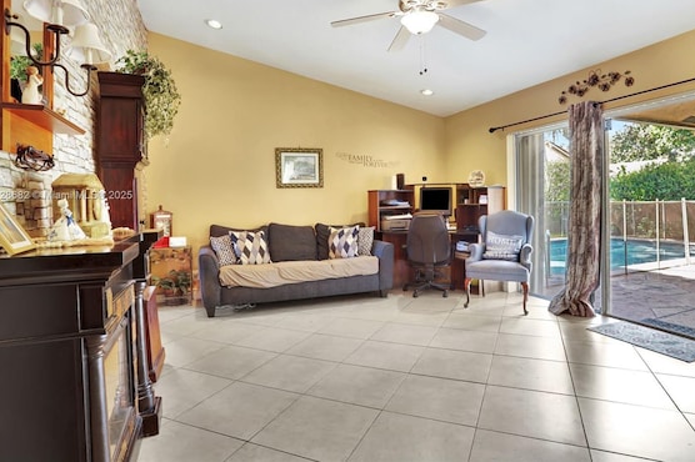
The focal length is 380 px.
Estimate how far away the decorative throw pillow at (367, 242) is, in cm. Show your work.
Opposite edges: (366, 226), (365, 255)
Real span ≈ 38.3 cm
Span in the image = √((366 − 365)² + (255 − 226)²) = 29 px
Depth = focal length × real span / span in the image = 380 × 38.3 / 29 = 501.9 cm
